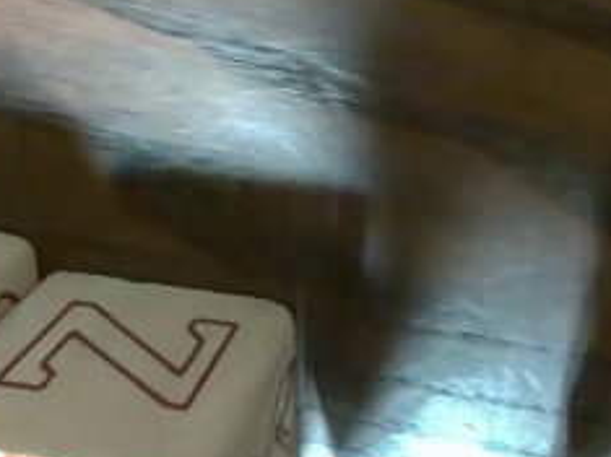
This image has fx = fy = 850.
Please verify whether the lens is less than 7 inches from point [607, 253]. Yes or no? Yes
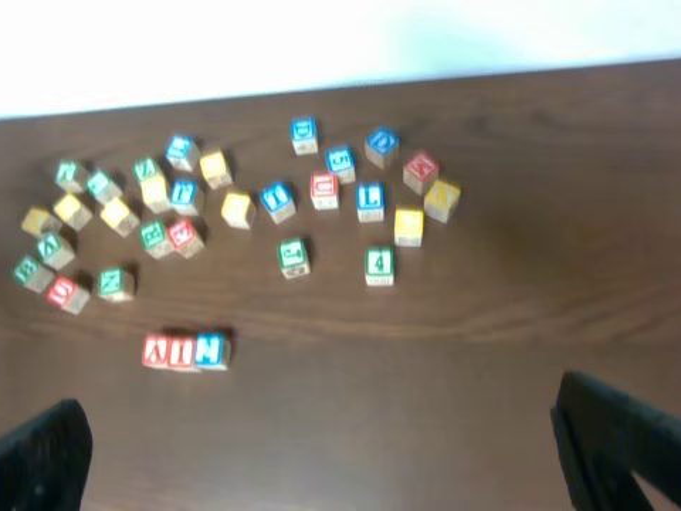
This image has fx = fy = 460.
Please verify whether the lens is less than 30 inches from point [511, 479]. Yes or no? Yes
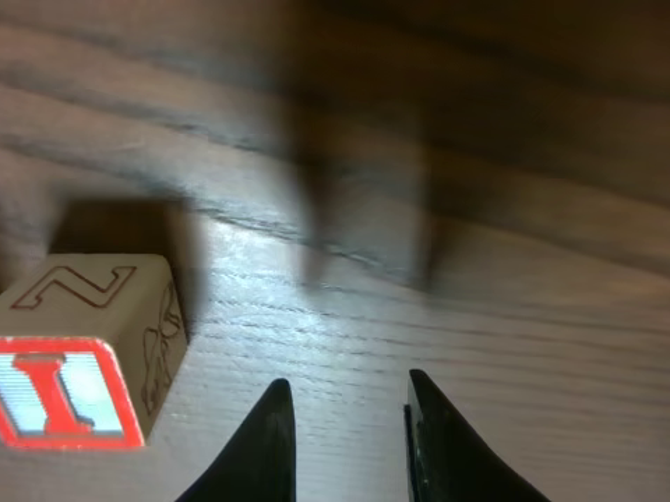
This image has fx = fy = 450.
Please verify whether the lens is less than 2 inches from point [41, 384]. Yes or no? No
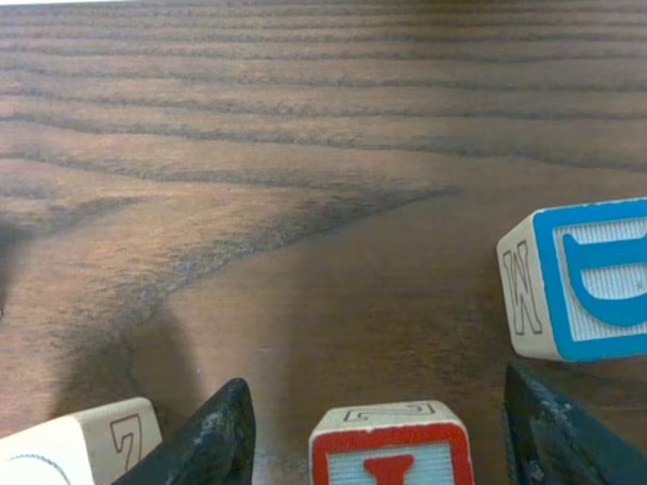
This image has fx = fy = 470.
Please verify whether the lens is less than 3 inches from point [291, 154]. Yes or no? No
